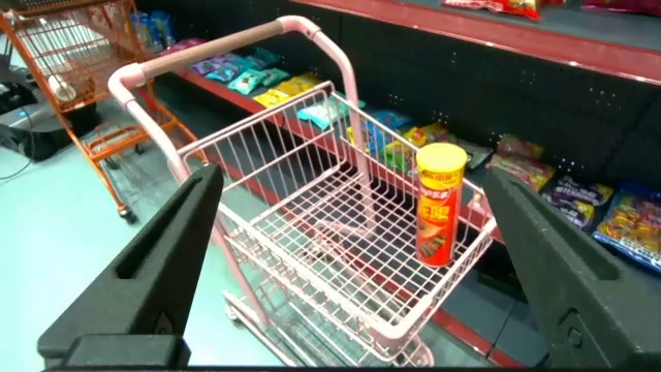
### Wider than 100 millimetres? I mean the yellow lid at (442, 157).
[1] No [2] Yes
1

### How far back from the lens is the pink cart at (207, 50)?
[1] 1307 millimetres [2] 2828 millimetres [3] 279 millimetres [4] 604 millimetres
4

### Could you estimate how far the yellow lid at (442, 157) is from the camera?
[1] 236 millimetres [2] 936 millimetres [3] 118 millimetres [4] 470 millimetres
4

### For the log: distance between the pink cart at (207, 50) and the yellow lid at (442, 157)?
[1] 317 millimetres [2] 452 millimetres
2

